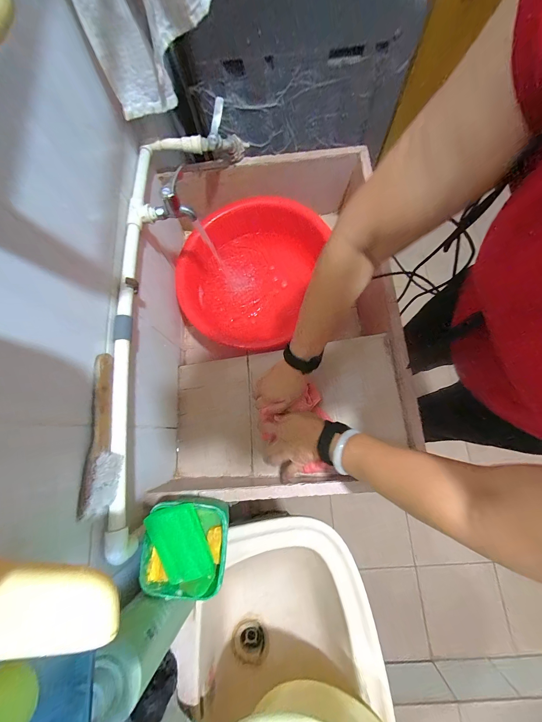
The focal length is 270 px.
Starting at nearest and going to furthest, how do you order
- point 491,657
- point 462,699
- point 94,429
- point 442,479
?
point 442,479
point 94,429
point 462,699
point 491,657

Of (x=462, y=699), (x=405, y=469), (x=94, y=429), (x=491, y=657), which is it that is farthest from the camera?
(x=491, y=657)

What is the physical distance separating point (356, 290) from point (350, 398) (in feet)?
0.849

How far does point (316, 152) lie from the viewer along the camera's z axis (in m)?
0.642

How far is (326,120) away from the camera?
773 millimetres

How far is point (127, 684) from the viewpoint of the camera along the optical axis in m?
0.271

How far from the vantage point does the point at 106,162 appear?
59.5cm

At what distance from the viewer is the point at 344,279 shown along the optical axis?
0.355 m

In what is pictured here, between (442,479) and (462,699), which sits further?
(462,699)

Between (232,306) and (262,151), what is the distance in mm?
505

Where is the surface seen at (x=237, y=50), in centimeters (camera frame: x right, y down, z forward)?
(-7.6, -70.0, 61.7)

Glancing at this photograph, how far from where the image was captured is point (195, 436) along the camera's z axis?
633 millimetres

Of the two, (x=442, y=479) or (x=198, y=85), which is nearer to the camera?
(x=442, y=479)

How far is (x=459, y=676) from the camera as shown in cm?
94.0

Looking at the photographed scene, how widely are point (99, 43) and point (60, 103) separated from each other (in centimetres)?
11.8

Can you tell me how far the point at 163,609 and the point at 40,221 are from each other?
840mm

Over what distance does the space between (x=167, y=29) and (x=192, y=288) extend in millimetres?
434

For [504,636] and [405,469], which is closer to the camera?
[405,469]

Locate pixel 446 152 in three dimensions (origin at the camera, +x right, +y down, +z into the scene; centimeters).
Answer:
(14.0, -16.6, 21.8)

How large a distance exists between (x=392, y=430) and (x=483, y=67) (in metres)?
0.499

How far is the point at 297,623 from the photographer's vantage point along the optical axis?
20.29 inches

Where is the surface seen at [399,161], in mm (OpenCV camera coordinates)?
(115, -178, 244)

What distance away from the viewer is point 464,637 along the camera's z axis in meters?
1.039
